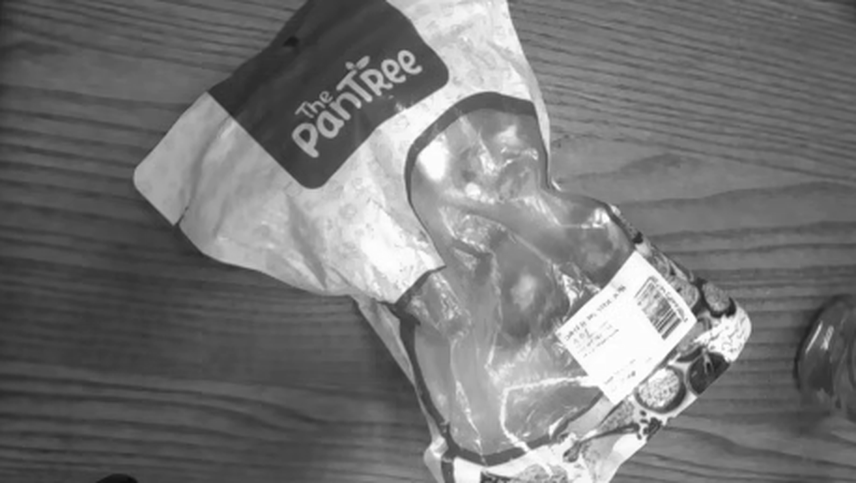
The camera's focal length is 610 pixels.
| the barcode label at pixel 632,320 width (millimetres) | 47 |
